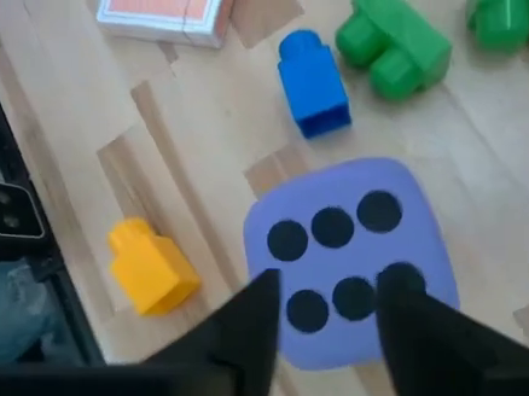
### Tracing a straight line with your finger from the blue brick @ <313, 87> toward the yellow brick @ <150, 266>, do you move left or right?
left

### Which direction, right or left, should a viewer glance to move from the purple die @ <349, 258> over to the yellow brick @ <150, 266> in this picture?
left

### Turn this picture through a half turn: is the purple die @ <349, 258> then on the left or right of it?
left

